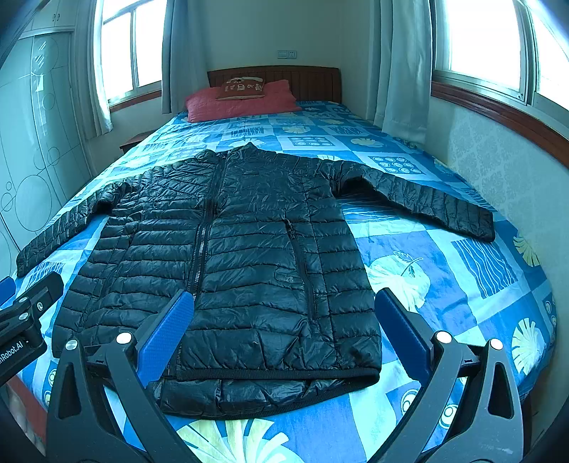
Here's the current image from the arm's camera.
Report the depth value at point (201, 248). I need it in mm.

approximately 332 millimetres

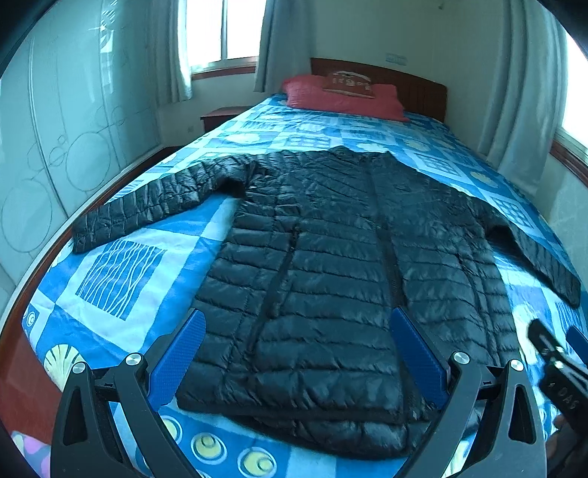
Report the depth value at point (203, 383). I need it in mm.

approximately 174 millimetres

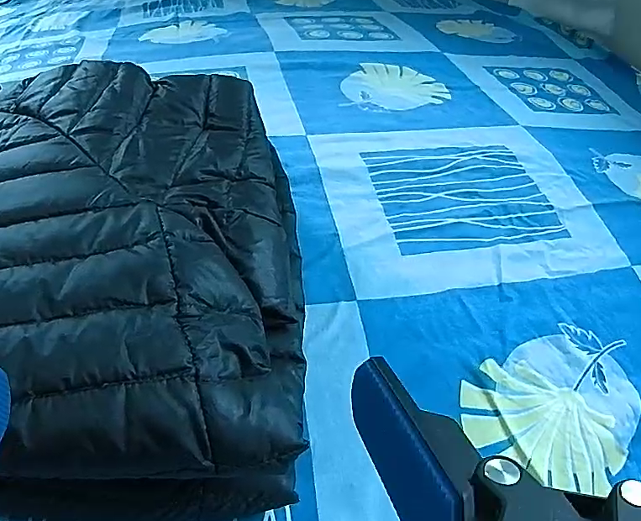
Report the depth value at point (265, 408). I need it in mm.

approximately 189 millimetres

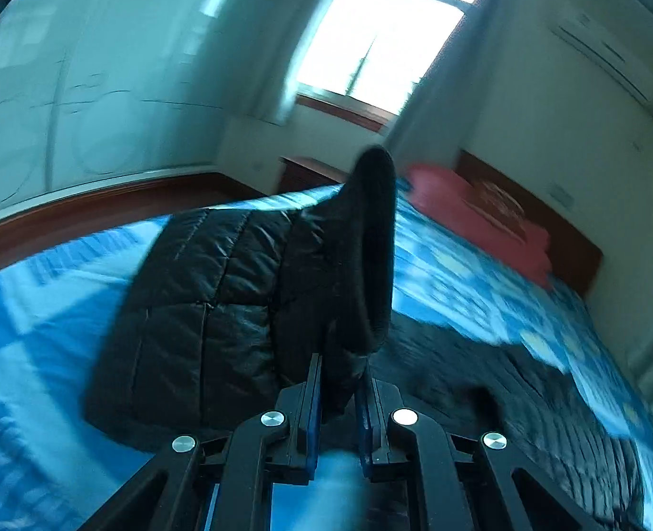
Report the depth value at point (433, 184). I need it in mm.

approximately 1269 millimetres

